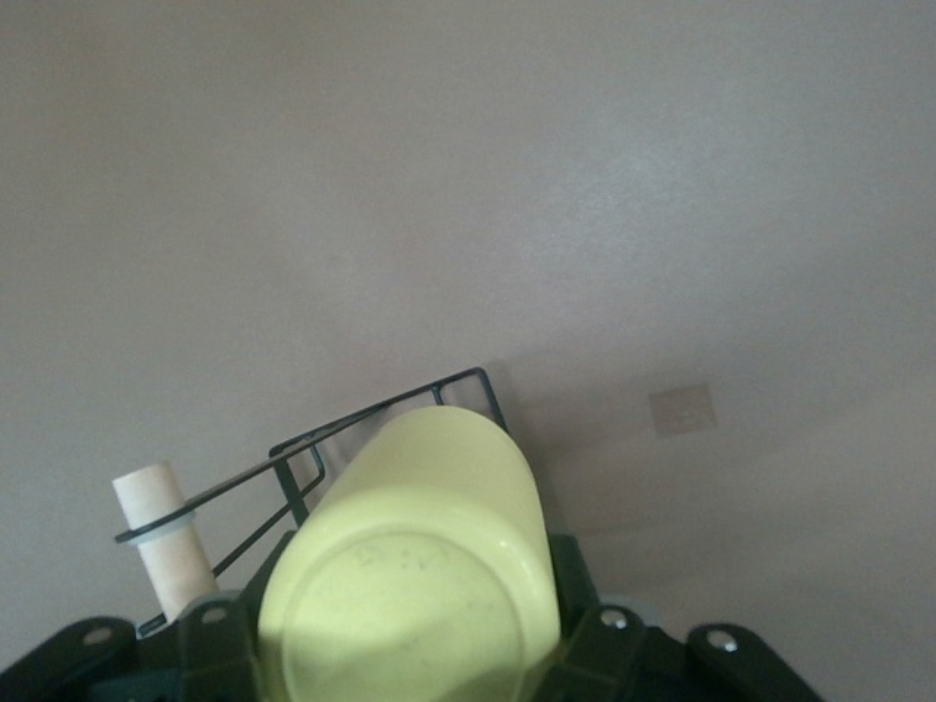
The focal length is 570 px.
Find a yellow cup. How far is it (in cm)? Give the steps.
Position in the image: (411, 593)
Opposite edges: (284, 554), (547, 554)
Apparent size = 547 − 284 = 263 px
Physical size ≈ 5.4 cm
Distance = focal length × physical size / apparent size = 570 × 5.4 / 263 = 11.7 cm
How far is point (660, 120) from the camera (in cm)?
27.8
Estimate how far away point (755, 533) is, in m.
0.283
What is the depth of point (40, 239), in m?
0.352
